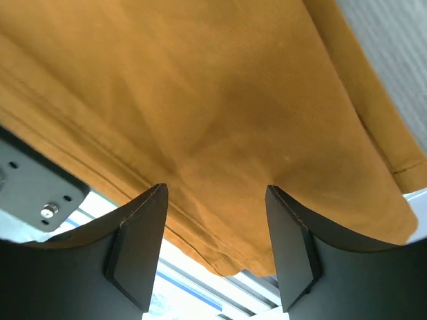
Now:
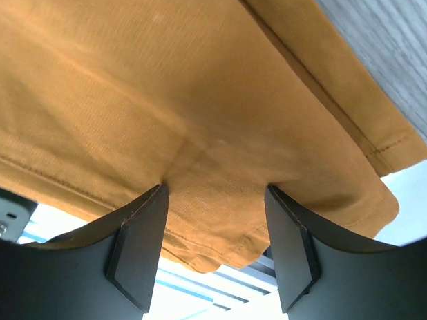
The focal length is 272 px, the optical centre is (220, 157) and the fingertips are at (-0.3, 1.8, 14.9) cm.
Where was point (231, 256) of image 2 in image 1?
[254, 264]
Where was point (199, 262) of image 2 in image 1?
[221, 264]
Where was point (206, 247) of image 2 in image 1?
[234, 250]
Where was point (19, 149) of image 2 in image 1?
[108, 135]
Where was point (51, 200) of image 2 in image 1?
[107, 187]
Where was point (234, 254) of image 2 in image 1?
[258, 263]
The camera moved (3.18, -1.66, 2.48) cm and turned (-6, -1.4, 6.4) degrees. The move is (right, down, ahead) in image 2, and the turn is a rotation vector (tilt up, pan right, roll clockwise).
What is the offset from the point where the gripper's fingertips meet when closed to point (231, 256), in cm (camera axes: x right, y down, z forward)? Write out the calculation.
Same point in image 1: (254, 264)
Lens distortion: small
Corrected for the turn = (254, 264) rotated by (6, 1.4, -6.4) degrees = (269, 228)
Shift in x = 269 - 231 = 38 px
Pixels from centre = 269 - 220 = 49 px
Depth = (focal length * move right - pixels from centre * move ahead) / shift = (272 * 3.18 - 49 * 2.48) / 38 = (864.96 - 121.52) / 38 = 743.44 / 38 = 19.6 cm
Right of the camera = (x - centre x) * depth / focal length = (231 - 220) * 19.6 / 272 = 0.8 cm
Down from the camera = (y - centre y) * depth / focal length = (256 - 157) * 19.6 / 272 = 7.1 cm
Offset = (right, down, depth) - fingertips = (0.8, 7.1, 19.6) - (-0.3, 1.8, 14.9) = (1.1, 5.3, 4.7) cm
Is that point where the fingertips would close? no
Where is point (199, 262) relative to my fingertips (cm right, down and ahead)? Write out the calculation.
Same point in image 1: (221, 264)
Lens distortion: small
Corrected for the turn = (221, 264) rotated by (6, 1.4, -6.4) degrees = (237, 231)
Shift in x = 237 - 199 = 38 px
Pixels from centre = 237 - 220 = 17 px
Depth = (focal length * move right - pixels from centre * move ahead) / shift = (272 * 3.18 - 17 * 2.48) / 38 = (864.96 - 42.16) / 38 = 822.8 / 38 = 21.7 cm
Right of the camera = (x - centre x) * depth / focal length = (199 - 220) * 21.7 / 272 = -1.7 cm
Down from the camera = (y - centre y) * depth / focal length = (262 - 157) * 21.7 / 272 = 8.4 cm
Offset = (right, down, depth) - fingertips = (-1.7, 8.4, 21.7) - (-0.3, 1.8, 14.9) = (-1.4, 6.6, 6.8) cm
Is that point where the fingertips would close? no
